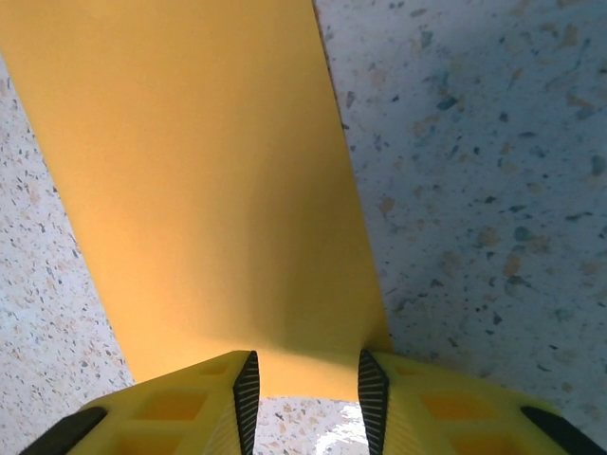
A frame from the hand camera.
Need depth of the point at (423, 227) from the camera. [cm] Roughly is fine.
The camera is 8 cm from the point at (423, 227).
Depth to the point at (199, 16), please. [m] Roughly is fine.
Its depth is about 0.08 m.
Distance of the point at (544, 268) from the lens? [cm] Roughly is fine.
About 7 cm from the camera.
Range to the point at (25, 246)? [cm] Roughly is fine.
14 cm or so.
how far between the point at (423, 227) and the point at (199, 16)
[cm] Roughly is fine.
Roughly 7 cm.
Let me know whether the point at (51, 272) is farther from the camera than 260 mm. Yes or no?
no
